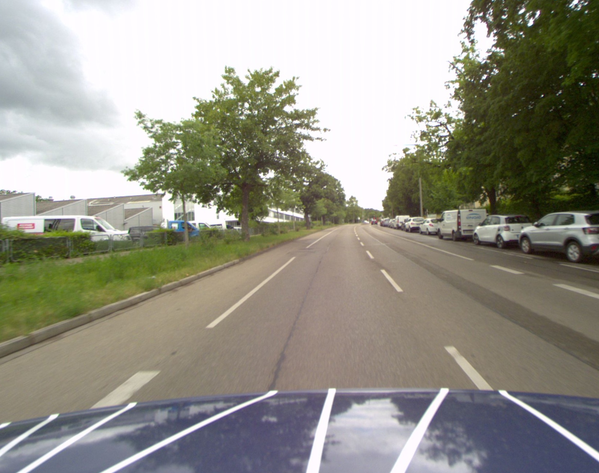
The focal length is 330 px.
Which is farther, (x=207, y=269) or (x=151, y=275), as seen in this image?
(x=207, y=269)

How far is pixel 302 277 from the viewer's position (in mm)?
10093

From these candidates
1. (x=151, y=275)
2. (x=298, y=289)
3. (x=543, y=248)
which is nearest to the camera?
(x=298, y=289)

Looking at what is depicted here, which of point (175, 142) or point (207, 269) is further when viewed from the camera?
point (175, 142)

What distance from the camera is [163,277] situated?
9.63 metres

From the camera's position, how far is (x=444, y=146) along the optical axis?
1067 inches

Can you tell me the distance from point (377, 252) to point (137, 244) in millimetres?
13348

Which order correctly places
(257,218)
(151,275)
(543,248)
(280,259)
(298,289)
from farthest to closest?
(257,218), (280,259), (543,248), (151,275), (298,289)

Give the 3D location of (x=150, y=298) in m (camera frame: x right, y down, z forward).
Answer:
(-3.15, 1.31, 7.65)

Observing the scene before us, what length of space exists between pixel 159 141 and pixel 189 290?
6.65 metres

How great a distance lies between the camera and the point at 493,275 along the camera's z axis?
9.04 metres

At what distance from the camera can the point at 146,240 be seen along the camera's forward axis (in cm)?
2038

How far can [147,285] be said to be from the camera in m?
8.18

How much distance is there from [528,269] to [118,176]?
14144 millimetres

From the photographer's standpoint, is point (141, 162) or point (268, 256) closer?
point (141, 162)

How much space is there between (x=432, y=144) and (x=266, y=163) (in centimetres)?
1669

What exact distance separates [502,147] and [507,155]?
865mm

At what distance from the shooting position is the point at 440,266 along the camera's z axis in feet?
36.4

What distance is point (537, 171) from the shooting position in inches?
601

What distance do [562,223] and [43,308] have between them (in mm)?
13454

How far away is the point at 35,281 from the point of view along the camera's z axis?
8729mm

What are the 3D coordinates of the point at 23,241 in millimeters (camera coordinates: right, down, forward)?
(-9555, 135, 12764)

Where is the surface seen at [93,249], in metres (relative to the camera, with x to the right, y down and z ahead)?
(-9.09, 0.55, 16.01)
